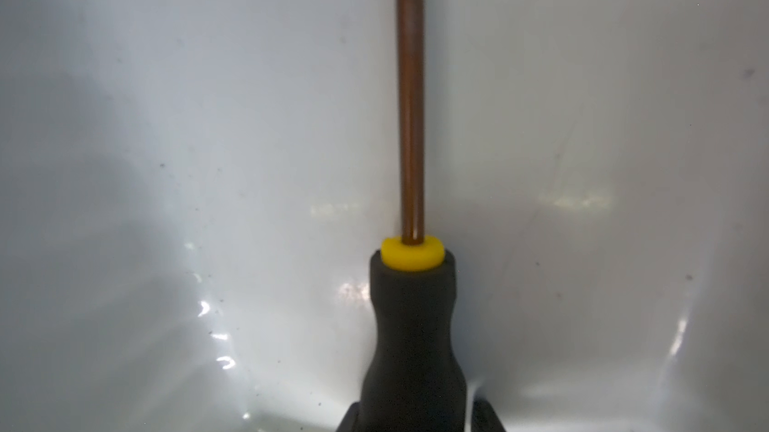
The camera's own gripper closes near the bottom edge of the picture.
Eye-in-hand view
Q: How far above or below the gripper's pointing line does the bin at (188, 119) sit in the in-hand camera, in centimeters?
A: up by 8.0
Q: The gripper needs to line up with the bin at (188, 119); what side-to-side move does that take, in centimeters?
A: left by 5.4
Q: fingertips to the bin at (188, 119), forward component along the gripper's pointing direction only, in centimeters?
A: 1.4
